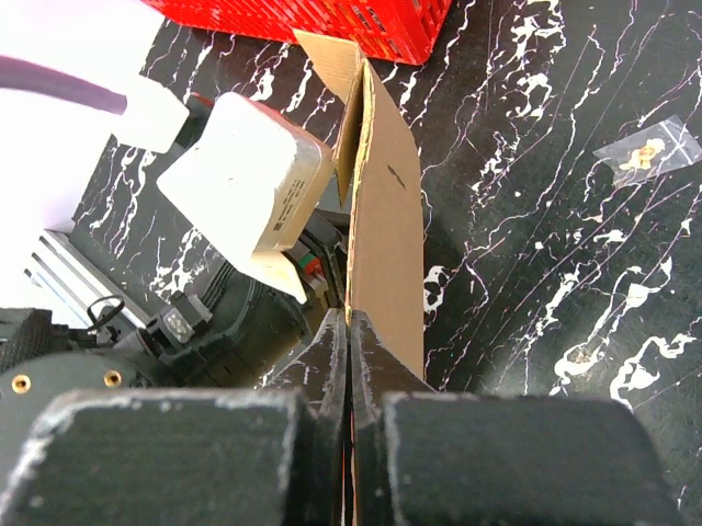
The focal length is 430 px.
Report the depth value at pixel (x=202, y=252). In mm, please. Roughly 520 millimetres.
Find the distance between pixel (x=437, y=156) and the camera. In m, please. It's 0.407 metres away.
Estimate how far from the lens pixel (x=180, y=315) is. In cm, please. I'd estimate 19.0 centimetres.
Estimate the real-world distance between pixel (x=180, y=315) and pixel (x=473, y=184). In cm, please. About 28.7 centimetres apart.
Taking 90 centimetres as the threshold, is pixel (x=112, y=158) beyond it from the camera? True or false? false
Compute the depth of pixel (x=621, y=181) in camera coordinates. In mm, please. That's 334 millimetres.
